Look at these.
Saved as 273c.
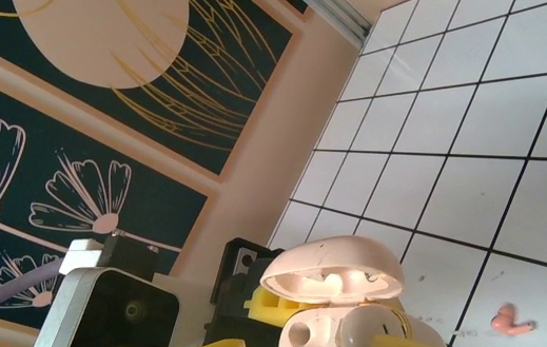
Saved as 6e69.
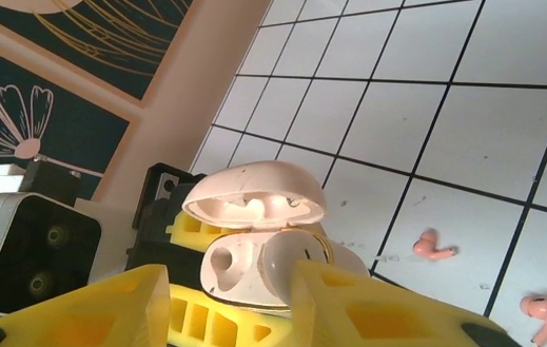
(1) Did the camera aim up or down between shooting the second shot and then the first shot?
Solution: up
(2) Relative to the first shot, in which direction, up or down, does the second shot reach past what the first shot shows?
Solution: down
